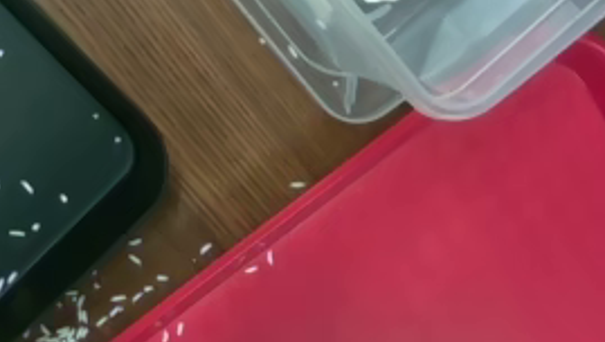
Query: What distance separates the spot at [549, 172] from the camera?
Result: Around 37.6 cm.
